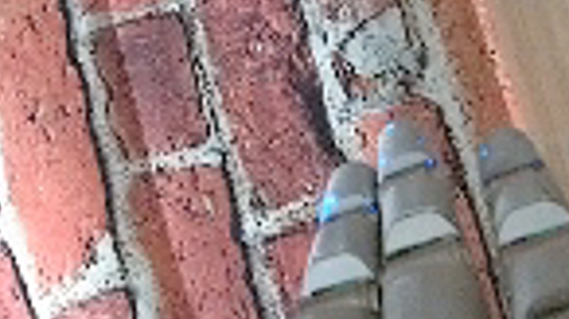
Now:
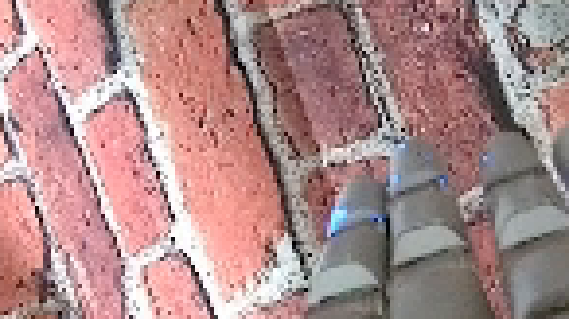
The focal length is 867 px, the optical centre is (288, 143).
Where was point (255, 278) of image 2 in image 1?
[73, 274]
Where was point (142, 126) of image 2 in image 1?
out of view
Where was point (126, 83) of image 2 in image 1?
out of view
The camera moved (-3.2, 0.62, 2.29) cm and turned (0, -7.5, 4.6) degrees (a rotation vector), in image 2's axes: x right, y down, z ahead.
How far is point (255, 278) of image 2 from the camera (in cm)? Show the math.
Same point in image 1: (73, 274)
Lens distortion: small, but non-square pixels can throw off triangulation
Depth by eye ≈ 47.8 cm
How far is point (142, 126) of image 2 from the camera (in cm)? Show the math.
Same point in image 1: out of view, so can't triangulate
Depth by eye ≈ 51.2 cm
